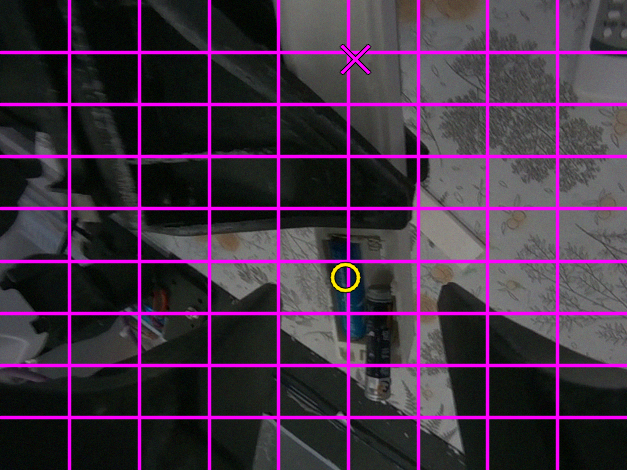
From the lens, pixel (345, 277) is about 150 millimetres away.
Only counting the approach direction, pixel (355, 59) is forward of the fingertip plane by 26 millimetres.
